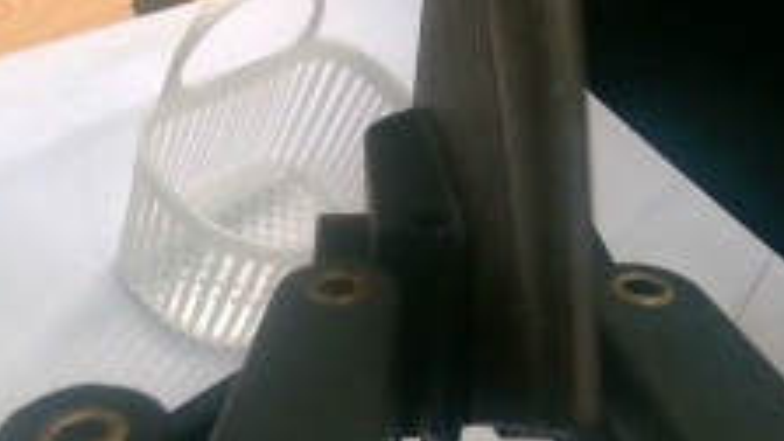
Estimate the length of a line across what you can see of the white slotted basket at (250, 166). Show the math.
Real span ≈ 15.6 cm
Edges: (182, 328), (325, 1)
Span in pixels = √((325 - 182)² + (328 - 1)²) = 357 px
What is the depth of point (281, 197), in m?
0.412
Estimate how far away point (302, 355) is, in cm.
7.2
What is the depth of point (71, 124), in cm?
38.5
